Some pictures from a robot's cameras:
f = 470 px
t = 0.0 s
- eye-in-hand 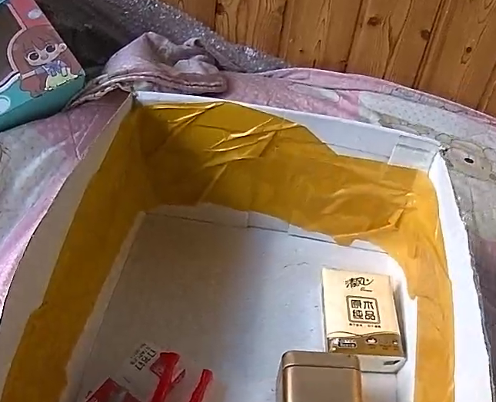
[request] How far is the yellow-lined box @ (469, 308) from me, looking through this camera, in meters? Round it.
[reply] ~0.21 m
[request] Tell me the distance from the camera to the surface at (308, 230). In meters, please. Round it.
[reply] ~0.39 m
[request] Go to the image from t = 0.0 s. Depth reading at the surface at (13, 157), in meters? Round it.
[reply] ~0.42 m
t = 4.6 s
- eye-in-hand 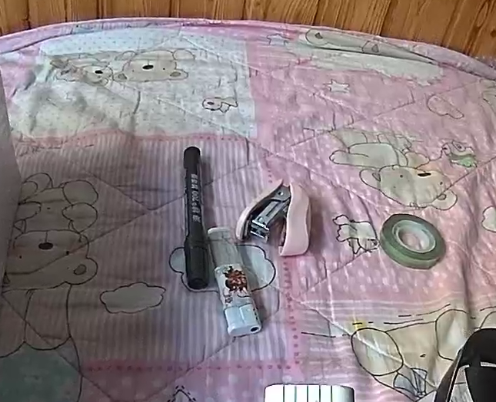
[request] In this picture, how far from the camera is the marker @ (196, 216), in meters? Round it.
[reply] ~0.32 m
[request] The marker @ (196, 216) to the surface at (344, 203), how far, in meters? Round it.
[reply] ~0.12 m
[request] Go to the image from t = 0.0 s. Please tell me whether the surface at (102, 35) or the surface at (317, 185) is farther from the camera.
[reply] the surface at (102, 35)
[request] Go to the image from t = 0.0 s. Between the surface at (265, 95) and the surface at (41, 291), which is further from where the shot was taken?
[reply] the surface at (265, 95)
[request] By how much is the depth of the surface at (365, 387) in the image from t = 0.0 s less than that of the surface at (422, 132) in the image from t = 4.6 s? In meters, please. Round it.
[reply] 0.17 m
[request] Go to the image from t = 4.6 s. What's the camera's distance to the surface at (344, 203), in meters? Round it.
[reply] ~0.36 m
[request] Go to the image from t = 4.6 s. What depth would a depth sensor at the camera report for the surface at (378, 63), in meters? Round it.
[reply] ~0.58 m
